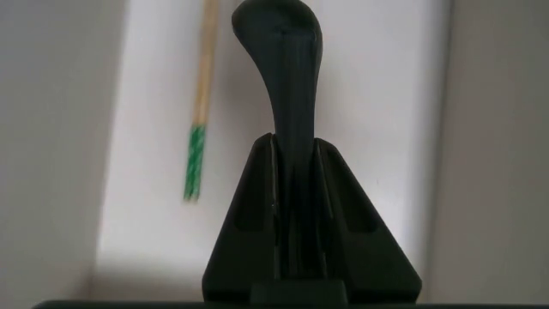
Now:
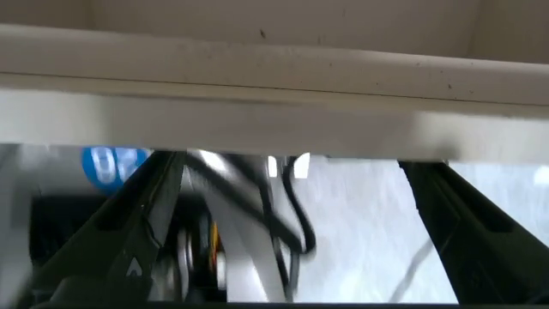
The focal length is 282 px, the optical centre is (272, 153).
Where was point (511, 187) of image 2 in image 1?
out of view
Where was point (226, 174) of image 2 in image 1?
out of view
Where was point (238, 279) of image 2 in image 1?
out of view
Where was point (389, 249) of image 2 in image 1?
out of view
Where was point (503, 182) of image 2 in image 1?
out of view
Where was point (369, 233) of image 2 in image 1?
out of view
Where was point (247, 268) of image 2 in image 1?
out of view
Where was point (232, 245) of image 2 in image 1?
out of view
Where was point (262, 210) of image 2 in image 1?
out of view
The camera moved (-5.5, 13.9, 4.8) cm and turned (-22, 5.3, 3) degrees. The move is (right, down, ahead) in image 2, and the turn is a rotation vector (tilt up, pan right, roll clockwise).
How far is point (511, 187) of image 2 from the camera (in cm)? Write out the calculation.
In image 1: out of view, so can't triangulate
Estimated depth ≈ 79.5 cm
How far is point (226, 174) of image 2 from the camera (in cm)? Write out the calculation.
In image 1: out of view, so can't triangulate
Estimated depth ≈ 42.8 cm
